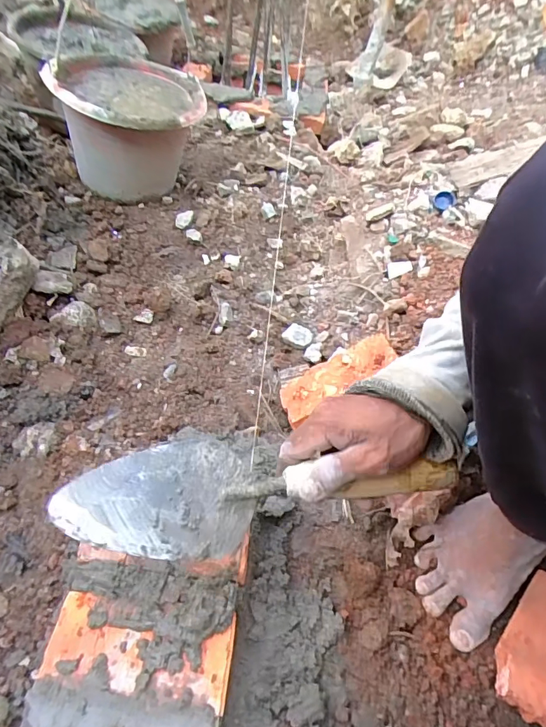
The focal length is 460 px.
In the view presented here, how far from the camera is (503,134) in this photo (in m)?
1.17

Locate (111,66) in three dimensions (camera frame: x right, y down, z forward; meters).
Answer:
(-0.305, -0.562, 0.863)

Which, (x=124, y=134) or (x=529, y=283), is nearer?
(x=529, y=283)

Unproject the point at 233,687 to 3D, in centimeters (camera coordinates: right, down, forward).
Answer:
(-3.5, 28.9, 40.8)

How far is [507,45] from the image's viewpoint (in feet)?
4.82

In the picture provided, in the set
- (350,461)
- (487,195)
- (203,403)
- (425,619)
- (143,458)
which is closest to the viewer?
(350,461)

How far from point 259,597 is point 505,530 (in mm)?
253

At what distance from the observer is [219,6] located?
155.9 cm

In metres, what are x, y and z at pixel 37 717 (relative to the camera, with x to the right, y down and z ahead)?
(-0.181, 0.273, 0.351)

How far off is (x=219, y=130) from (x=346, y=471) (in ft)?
3.60

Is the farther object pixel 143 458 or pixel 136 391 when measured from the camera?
pixel 136 391

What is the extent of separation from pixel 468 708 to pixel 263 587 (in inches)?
8.49

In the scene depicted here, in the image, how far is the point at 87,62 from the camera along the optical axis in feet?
2.77

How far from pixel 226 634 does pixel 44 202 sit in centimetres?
74.1

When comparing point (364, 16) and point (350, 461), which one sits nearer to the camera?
point (350, 461)

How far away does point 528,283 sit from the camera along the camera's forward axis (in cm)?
17.4

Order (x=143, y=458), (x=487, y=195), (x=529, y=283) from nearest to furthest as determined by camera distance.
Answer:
(x=529, y=283) < (x=143, y=458) < (x=487, y=195)

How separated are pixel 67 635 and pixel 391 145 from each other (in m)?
1.15

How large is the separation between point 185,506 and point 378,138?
1.07 m

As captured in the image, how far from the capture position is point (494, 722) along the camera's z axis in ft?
1.37

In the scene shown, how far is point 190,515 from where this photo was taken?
0.36 meters

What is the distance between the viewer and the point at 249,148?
1125mm

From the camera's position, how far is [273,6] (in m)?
1.23
